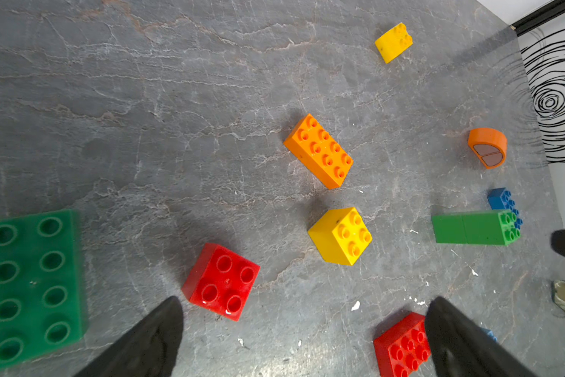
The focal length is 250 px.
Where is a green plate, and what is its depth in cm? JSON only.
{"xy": [35, 285], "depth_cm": 12.2}
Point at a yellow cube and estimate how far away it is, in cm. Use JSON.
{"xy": [340, 236], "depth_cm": 19.9}
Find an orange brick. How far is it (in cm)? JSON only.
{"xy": [318, 149], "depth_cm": 22.8}
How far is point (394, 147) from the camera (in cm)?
31.8
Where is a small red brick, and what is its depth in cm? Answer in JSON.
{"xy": [220, 281], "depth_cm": 14.8}
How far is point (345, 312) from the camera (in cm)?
23.3
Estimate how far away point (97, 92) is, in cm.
16.8
